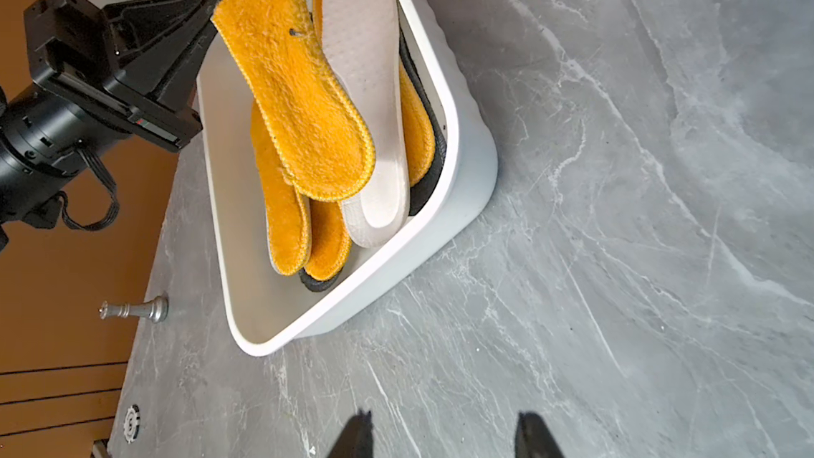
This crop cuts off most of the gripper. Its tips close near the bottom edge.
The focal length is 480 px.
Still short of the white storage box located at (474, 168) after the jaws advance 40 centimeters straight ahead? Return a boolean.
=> false
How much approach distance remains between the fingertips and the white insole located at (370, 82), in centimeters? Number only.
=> 29.6
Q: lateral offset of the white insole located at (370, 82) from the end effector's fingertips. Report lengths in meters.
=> left 0.059
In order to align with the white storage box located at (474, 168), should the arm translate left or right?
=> right
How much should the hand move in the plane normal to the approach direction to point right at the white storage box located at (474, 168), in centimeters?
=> right 1.6; down 4.0
